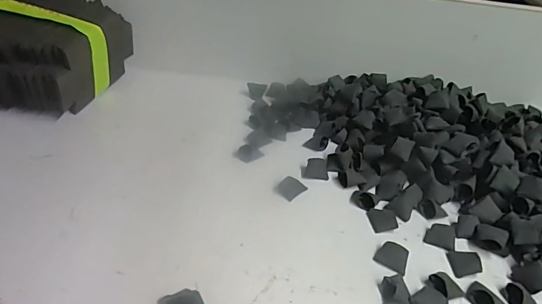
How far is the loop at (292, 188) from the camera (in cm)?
65.2
